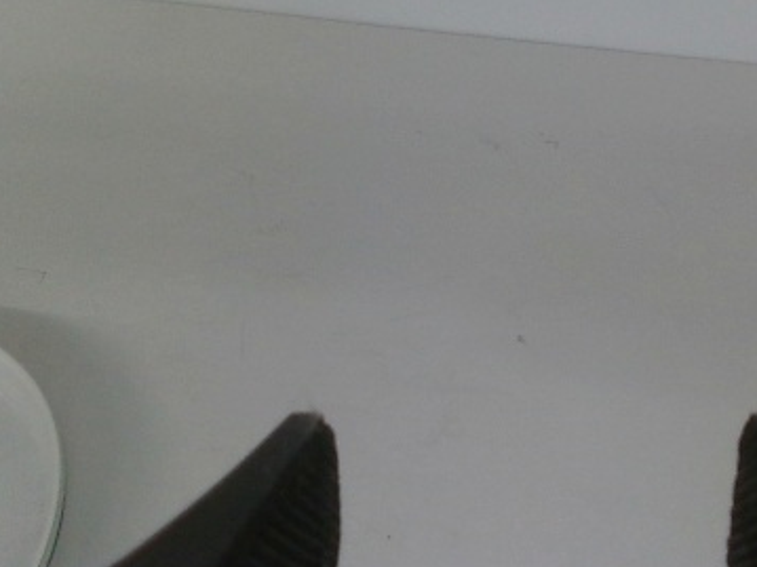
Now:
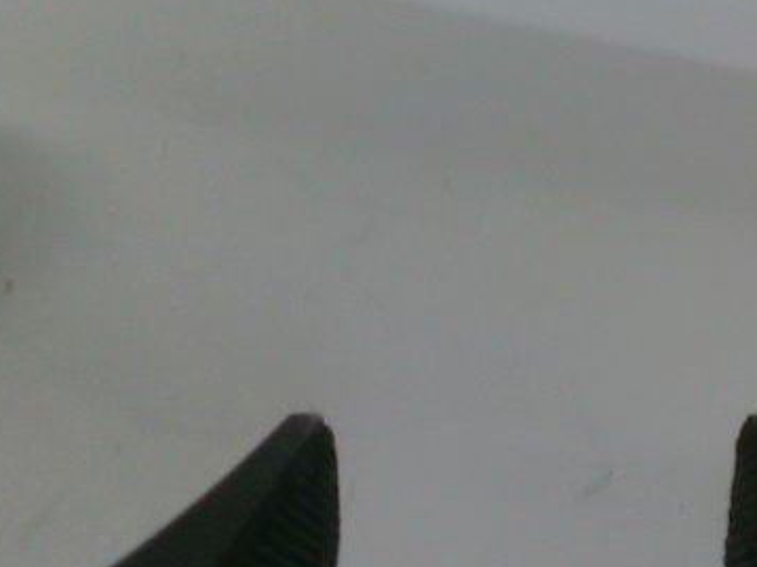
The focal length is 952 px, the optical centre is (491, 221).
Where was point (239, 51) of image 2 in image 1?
[312, 197]
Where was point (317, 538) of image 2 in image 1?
on the gripper
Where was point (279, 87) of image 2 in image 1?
[354, 245]
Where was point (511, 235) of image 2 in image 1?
[593, 430]
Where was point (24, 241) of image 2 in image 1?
[137, 523]
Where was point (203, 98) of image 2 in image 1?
[282, 278]
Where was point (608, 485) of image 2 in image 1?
out of view
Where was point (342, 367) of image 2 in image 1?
out of view
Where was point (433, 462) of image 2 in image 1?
out of view
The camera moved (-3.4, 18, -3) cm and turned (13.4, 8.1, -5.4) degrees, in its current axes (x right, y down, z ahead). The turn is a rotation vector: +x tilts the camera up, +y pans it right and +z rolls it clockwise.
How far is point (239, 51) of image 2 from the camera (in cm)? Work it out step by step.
Match in image 1: (312, 197)
Lens distortion: small
Corrected for the turn = (312, 197) rotated by (-13.4, -8.1, 5.4) degrees = (155, 401)
Parallax in y = 401 − 51 = 350 px
Pixels from centre = 401 − 221 = 180 px
Depth = (focal length × move down − pixels from centre × move ahead) ÷ parallax = (952 × 18 − 180 × (-3)) ÷ 350 = (17136 − (-540)) ÷ 350 = 17676 ÷ 350 = 50.5 cm
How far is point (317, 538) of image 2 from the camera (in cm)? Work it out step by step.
Match in image 1: it moves with the camera, so can't triangulate
Depth by eye ≈ 10.4 cm
